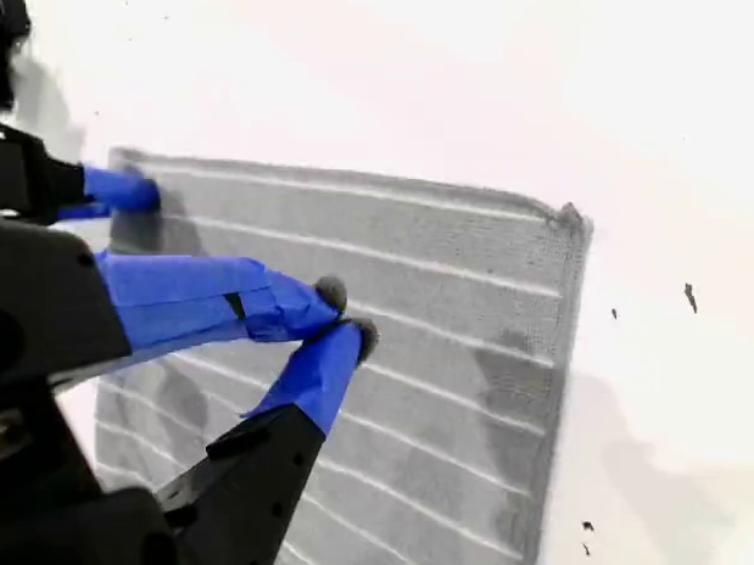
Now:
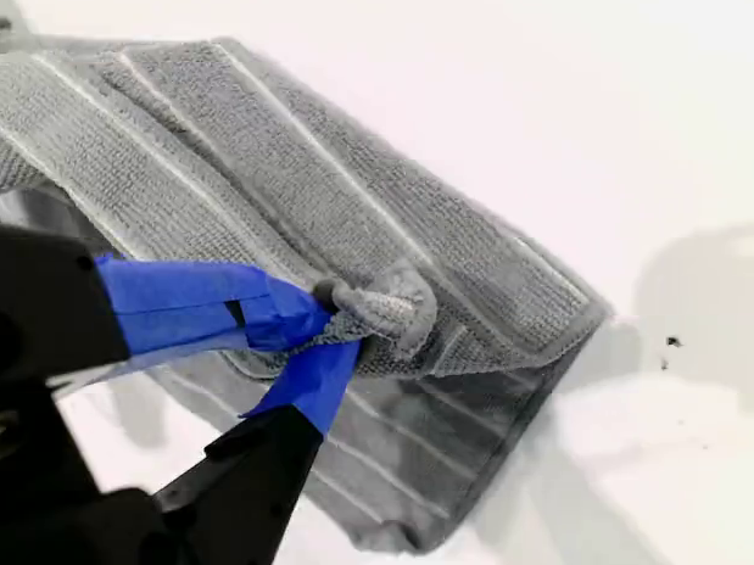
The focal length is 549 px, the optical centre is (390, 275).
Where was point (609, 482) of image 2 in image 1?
out of view
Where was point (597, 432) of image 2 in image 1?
out of view
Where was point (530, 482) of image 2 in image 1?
out of view
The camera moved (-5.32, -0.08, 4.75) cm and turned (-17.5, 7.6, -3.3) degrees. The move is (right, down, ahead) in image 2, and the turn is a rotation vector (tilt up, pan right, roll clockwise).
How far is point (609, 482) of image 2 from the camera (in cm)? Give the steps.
Match in image 1: out of view, so can't triangulate
Depth by eye ≈ 19.0 cm
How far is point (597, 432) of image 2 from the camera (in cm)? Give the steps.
Match in image 1: out of view, so can't triangulate
Depth by eye ≈ 18.8 cm
